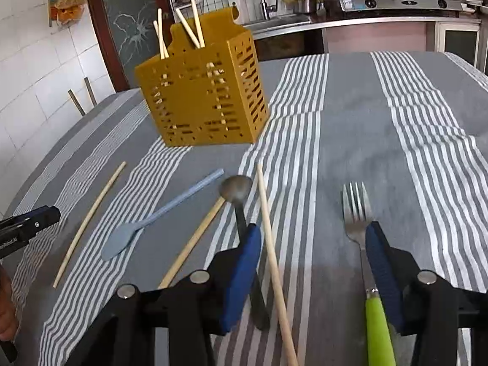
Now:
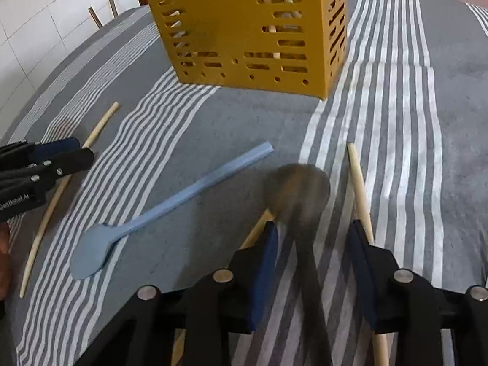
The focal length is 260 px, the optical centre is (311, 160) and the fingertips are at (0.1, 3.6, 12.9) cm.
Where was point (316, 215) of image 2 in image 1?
[245, 197]
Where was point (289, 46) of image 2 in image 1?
[227, 115]
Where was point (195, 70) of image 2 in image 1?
[176, 137]
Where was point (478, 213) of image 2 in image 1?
[340, 182]
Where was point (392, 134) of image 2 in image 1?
[289, 154]
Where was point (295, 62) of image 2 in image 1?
[232, 124]
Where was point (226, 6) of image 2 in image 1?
[191, 96]
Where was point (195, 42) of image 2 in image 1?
[174, 119]
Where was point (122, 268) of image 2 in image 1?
[141, 243]
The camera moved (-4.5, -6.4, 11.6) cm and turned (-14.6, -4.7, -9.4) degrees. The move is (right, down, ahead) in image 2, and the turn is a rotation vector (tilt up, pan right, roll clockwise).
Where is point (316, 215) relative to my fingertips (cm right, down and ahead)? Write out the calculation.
In image 1: (245, 197)
Lens distortion: small
With the camera's turn undone = (245, 197) rotated by (14.6, 4.7, 9.4) degrees = (268, 121)
Shift in y = 121 - 215 = -94 px
Pixels from centre = 121 - 160 = -39 px
Depth = (focal length · move down - pixels from centre · move ahead) / shift = (260 · (-6.4) - (-39) · 11.6) / (-94) = (-1664 - (-452.4)) / (-94) = -1211.6 / (-94) = 12.9 cm
Right of the camera = (x - centre x) · depth / focal length = (316 - 311) · 12.9 / 260 = 0.2 cm
Down from the camera = (y - centre y) · depth / focal length = (215 - 160) · 12.9 / 260 = 2.7 cm
From the fingertips = (right, down, depth) - fingertips = (0.2, 2.7, 12.9) - (0.1, 3.6, 12.9) = (0.1, -0.9, 0.0) cm
Is that point where the fingertips would close? yes
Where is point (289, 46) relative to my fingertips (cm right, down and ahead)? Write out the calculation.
In image 1: (227, 115)
Lens distortion: too large to triangulate
Depth by eye ≈ 16.1 cm
Right of the camera ≈ -1.4 cm
Down from the camera ≈ -7.6 cm
From the fingertips = (right, down, depth) - fingertips = (-1.4, -7.6, 16.1) - (0.1, 3.6, 12.9) = (-1.5, -11.2, 3.2) cm
Is that point where the fingertips would close? no
